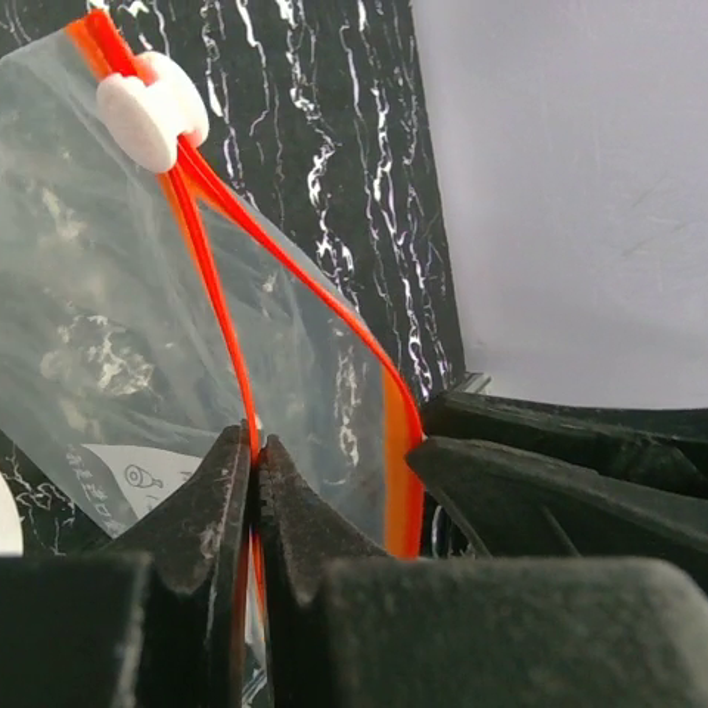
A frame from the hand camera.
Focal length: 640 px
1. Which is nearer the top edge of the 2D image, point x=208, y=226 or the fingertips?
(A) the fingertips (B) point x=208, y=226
B
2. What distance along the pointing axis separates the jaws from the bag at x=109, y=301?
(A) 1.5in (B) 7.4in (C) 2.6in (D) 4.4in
B
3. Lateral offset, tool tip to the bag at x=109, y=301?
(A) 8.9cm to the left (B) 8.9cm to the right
A
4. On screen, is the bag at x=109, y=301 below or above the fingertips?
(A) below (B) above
B
